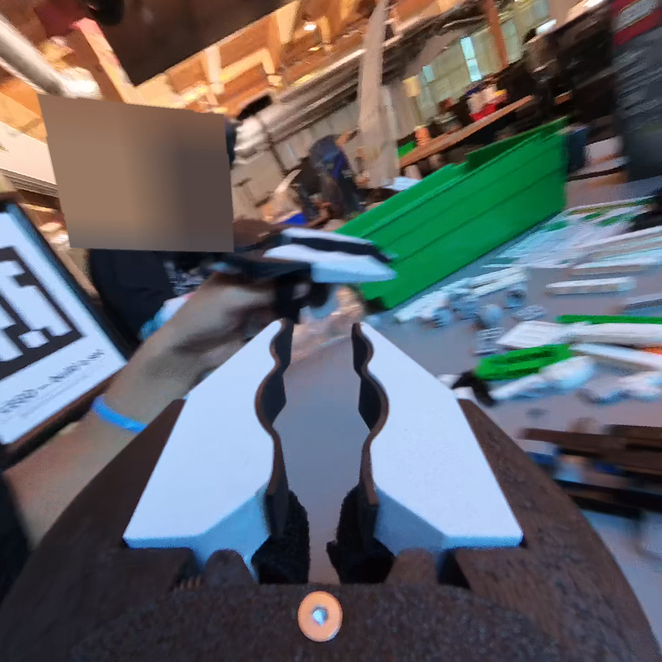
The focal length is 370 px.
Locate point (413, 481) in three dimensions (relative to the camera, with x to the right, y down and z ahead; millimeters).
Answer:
(16, 31, 70)

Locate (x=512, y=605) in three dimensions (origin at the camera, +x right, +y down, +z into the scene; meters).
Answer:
(0.027, 0.041, 0.050)

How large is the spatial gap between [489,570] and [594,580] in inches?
0.62

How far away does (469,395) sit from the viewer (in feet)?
0.82

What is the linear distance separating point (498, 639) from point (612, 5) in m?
0.58

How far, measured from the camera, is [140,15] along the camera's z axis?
337.1cm

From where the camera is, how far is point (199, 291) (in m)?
0.32

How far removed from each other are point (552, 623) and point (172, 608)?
0.05 metres

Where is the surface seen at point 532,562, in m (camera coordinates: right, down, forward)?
(0.033, 0.038, 0.056)

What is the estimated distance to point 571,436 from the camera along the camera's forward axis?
0.17 metres

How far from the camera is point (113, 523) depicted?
2.43 inches

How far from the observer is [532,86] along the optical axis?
443.9 centimetres

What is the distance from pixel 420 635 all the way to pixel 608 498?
0.15m

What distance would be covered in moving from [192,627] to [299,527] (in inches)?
7.36

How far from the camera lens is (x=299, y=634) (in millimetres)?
44

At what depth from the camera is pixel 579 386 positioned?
220 mm

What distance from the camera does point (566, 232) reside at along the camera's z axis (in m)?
0.43
